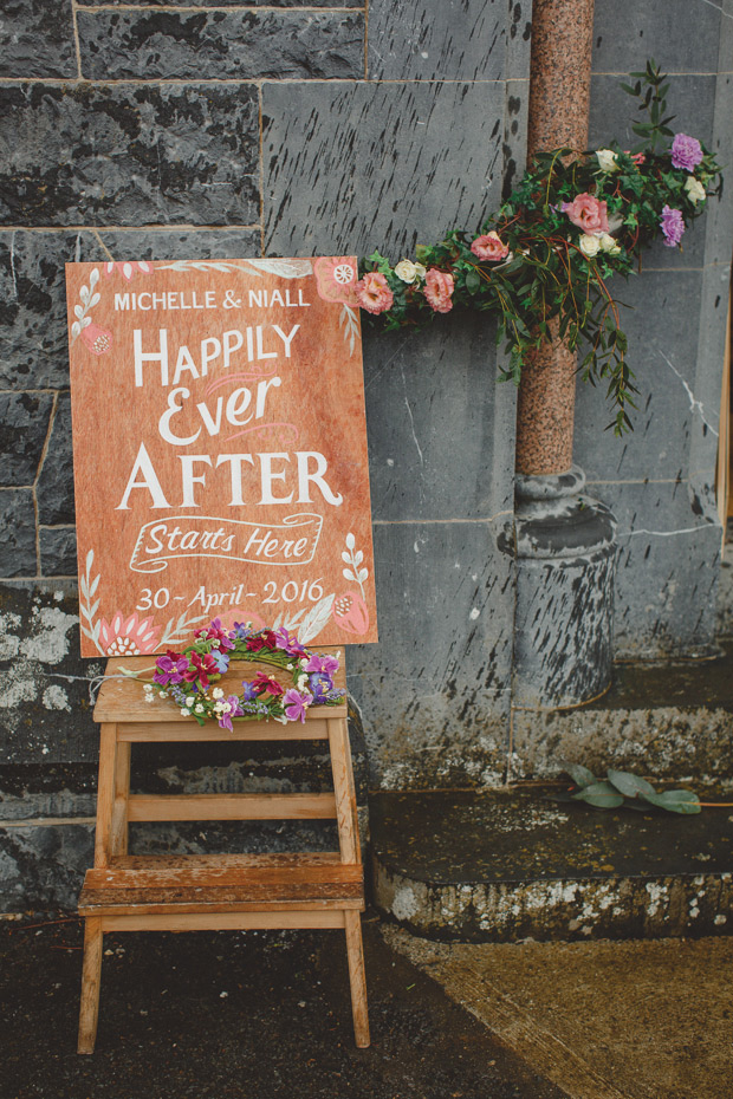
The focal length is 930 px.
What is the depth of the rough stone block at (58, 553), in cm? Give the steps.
Opposite edges: (58, 527), (58, 575)
Physical size ≈ 13.3 cm
Size in pixels = 575 − 527 = 48 px
Depth = focal length × physical size / size in pixels = 930 × 13.3 / 48 = 257.7 cm
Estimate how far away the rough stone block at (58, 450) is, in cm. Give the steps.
Opposite edges: (60, 395), (63, 524)
Physical size ≈ 35.1 cm
Size in pixels = √((63 − 60)² + (524 − 395)²) = 129 px
Depth = focal length × physical size / size in pixels = 930 × 35.1 / 129 = 253.0 cm
